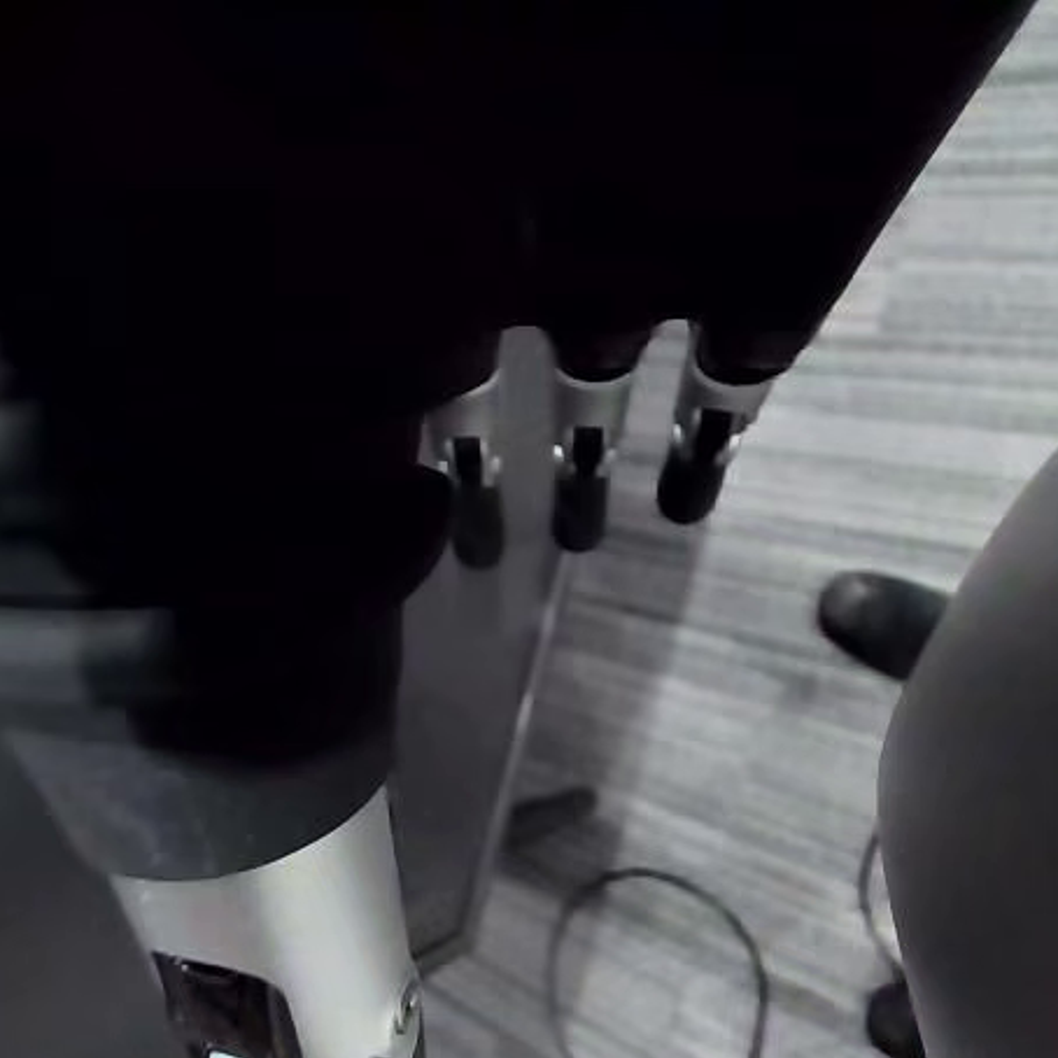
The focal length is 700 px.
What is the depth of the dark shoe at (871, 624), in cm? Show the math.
Actual size ≈ 6.8 cm
Edges: (855, 657), (895, 578)
Apparent size = √((895 - 855)² + (657 - 578)²) = 89 px
Distance = focal length · actual size / apparent size = 700 · 6.8 / 89 = 53.5 cm
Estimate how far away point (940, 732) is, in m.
0.150
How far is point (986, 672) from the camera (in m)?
0.141
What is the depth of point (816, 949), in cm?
55.8
